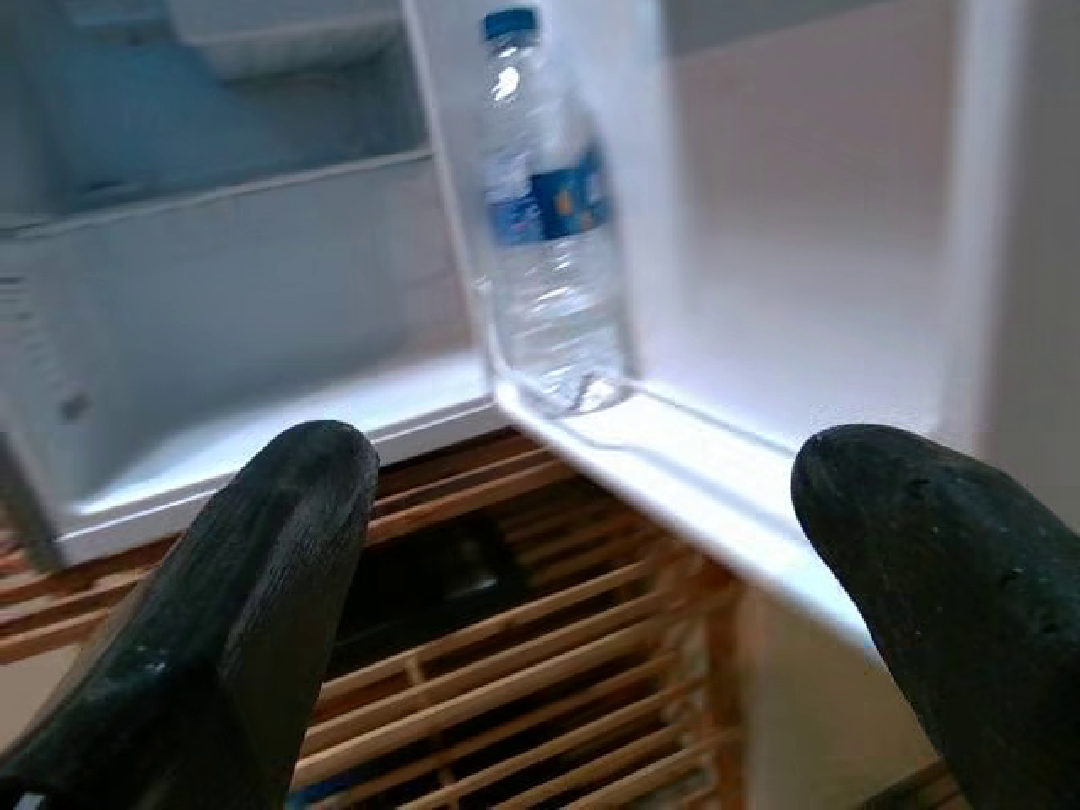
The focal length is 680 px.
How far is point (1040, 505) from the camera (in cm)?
7.2
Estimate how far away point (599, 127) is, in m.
0.343
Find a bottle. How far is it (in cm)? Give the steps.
Position in the image: (557, 279)
Endpoints: (490, 215), (608, 203)
Apparent size = √((608 − 490)² + (215 − 203)²) = 119 px
Real size ≈ 6.1 cm
Depth = focal length × real size ÷ apparent size = 680 × 6.1 ÷ 119 = 34.9 cm
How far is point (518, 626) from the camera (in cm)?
66.7
